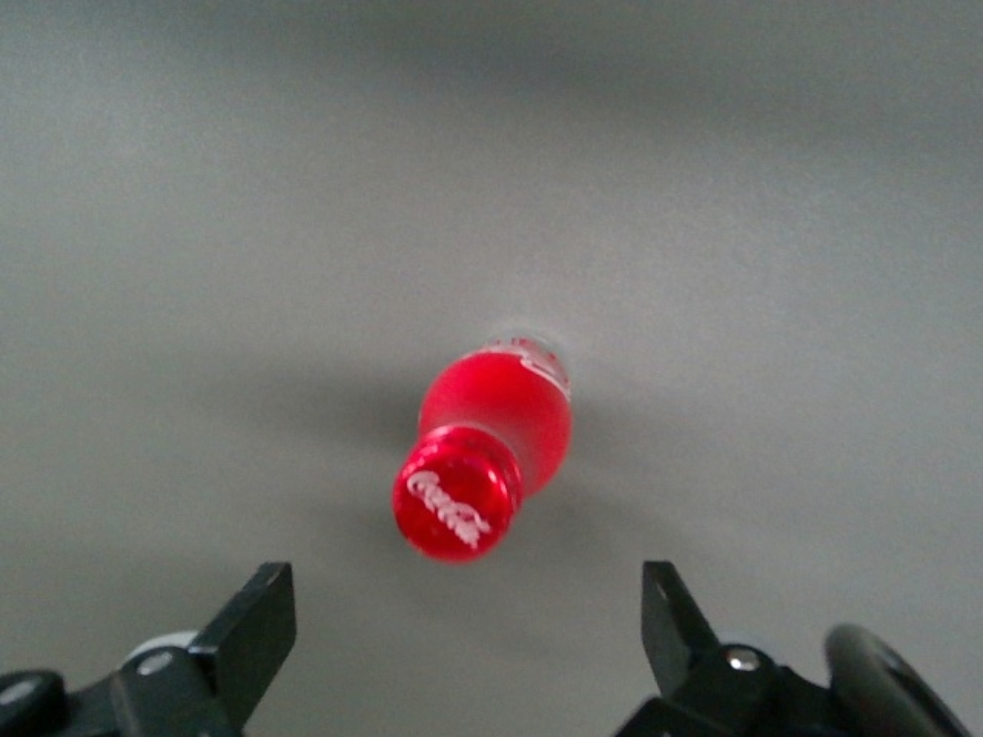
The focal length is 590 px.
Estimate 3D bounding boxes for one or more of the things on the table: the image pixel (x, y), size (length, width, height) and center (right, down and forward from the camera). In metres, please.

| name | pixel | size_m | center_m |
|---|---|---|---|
| red bottle | [461, 547] | [0.040, 0.039, 0.182] | [0.007, 0.010, 0.208] |

